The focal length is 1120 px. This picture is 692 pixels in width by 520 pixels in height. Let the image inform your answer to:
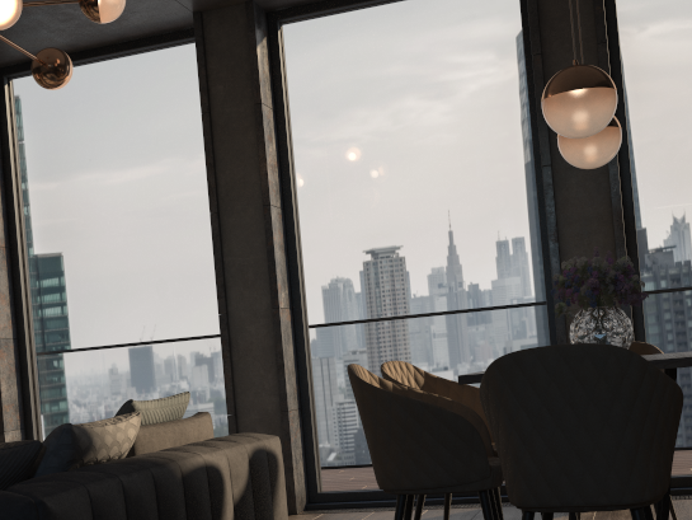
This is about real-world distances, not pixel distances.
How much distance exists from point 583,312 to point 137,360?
3667 millimetres

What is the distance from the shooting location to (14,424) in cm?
705

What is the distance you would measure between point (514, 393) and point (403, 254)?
3.60 meters

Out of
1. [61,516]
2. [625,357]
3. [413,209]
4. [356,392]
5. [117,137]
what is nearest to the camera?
[61,516]

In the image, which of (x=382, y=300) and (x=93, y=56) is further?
(x=93, y=56)

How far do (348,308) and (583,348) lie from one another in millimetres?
3765

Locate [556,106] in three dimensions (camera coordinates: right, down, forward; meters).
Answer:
(0.68, -0.49, 3.80)

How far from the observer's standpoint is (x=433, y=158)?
666 cm

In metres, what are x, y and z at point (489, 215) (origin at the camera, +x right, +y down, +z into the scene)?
(0.81, -0.24, 6.55)

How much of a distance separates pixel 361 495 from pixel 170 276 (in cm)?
181

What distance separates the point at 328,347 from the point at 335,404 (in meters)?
0.35

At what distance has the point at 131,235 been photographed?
7.11 m

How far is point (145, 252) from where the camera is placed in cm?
708

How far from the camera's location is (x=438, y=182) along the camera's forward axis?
664 centimetres

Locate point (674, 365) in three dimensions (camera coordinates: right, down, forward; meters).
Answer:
(0.95, 0.31, 3.37)

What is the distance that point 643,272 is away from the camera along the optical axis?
249 inches

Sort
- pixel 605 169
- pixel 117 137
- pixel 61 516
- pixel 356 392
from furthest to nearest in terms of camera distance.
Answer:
1. pixel 117 137
2. pixel 605 169
3. pixel 356 392
4. pixel 61 516

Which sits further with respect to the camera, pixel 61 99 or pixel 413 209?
pixel 61 99

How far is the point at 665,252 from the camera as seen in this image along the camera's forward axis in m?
6.30

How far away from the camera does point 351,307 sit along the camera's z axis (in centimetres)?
672

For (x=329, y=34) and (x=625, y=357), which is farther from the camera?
(x=329, y=34)

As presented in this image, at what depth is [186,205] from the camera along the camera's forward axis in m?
7.03

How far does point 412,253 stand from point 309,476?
57.2 inches
